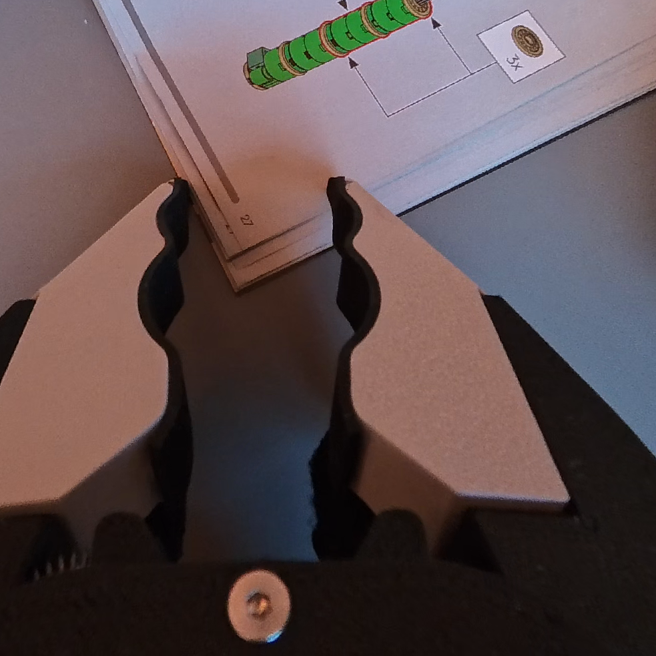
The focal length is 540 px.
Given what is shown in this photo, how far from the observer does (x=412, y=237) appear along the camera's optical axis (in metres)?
0.110

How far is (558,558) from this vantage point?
2.60 inches

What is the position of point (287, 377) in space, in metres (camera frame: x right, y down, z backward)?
(-0.012, 0.012, -0.148)

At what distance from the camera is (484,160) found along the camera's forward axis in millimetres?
162

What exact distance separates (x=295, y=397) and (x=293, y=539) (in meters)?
0.034

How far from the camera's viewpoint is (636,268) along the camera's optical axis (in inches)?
6.51

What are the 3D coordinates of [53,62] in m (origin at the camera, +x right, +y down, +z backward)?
(-0.084, -0.081, -0.144)

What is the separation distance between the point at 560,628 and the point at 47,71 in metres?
0.172

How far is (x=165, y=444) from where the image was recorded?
0.073 meters

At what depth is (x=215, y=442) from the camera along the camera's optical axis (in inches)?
5.65

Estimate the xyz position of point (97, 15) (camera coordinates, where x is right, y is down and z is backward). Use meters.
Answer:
(-0.073, -0.098, -0.147)

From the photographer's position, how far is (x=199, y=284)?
0.479 feet

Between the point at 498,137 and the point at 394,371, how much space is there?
11.1 cm

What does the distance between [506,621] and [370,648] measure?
0.013 m

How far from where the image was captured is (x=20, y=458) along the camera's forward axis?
67mm

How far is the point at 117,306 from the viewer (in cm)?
8.9

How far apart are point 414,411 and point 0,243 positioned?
0.124 metres
